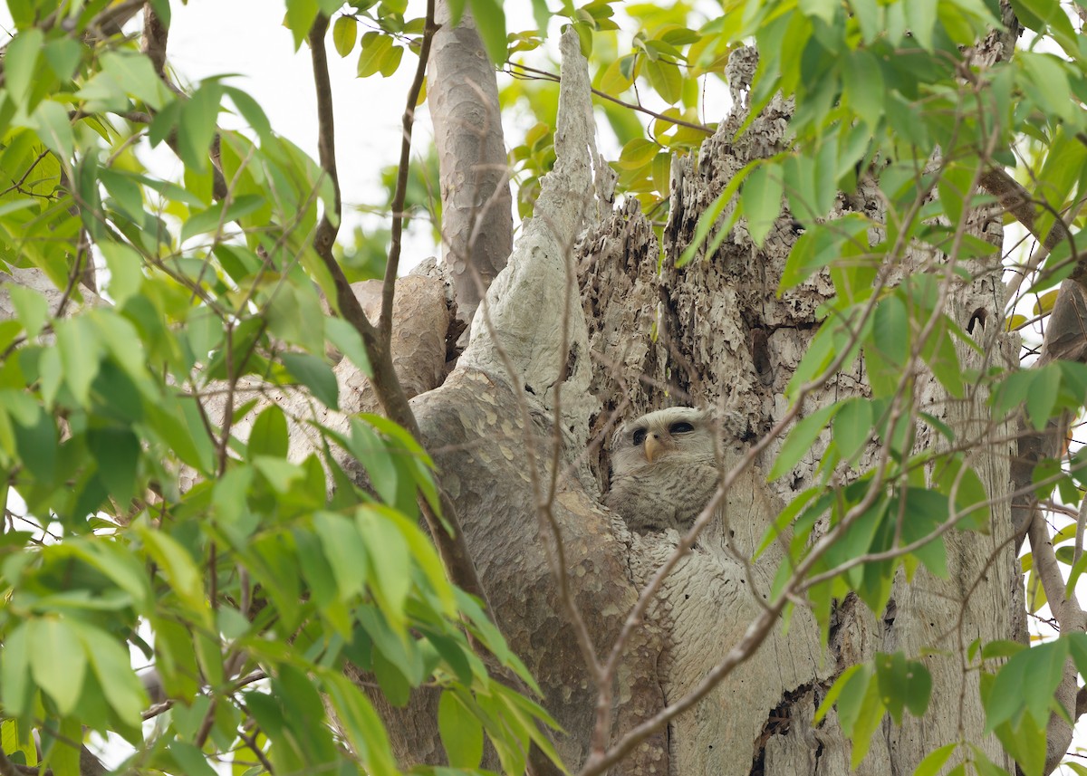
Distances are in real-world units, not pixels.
line length the spot at [509, 345] to the spot at [107, 441]	2.6 feet.
farther from viewpoint the spot at [107, 441] vs the owl at [663, 468]	The owl at [663, 468].
distance between the spot at [828, 638] and the owl at [663, 468]	1.0 feet.
depth to the spot at [509, 345]	6.3 feet.
depth at the spot at [828, 638]	6.0 feet.
